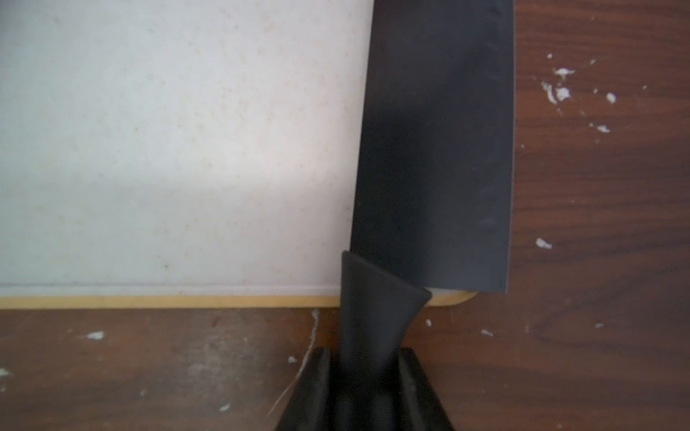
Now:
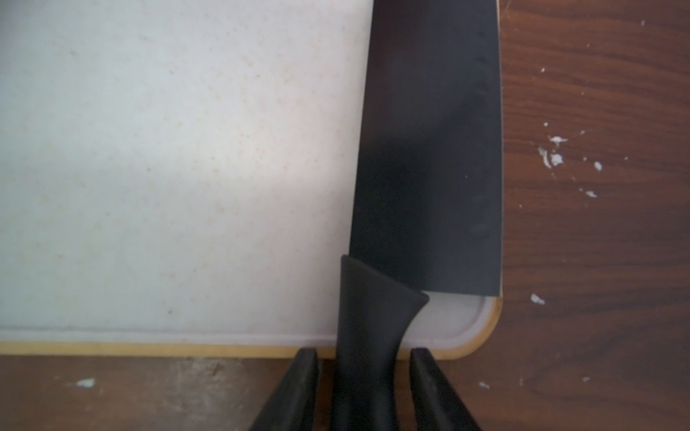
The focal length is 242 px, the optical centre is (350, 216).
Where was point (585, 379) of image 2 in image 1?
[598, 324]
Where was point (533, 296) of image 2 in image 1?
[538, 241]
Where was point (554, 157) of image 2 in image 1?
[560, 92]
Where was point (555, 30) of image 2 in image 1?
out of view
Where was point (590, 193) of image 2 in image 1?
[602, 128]
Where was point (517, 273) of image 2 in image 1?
[520, 216]
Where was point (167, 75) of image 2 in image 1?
[148, 36]
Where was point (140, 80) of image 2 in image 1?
[123, 44]
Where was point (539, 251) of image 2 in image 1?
[544, 193]
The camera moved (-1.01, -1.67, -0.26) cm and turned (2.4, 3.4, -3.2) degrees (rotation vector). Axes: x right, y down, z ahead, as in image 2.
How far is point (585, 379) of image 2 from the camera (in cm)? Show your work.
Same point in image 1: (598, 324)
Lens distortion: small, but non-square pixels can throw off triangulation
Estimated depth ≈ 11.4 cm
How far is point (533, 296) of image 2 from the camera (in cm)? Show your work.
Same point in image 1: (538, 241)
Lens distortion: small
Corrected for the turn = (538, 241) rotated by (-2.4, -3.4, 3.2) degrees = (515, 260)
Shift in y = 260 - 296 = -36 px
Pixels from centre = 260 - 216 = 44 px
Depth = (focal length × move down - pixels from centre × move ahead) / shift = (242 × (-1.67) - 44 × (-0.26)) / (-36) = (-404.14 - (-11.44)) / (-36) = -392.7 / (-36) = 10.9 cm
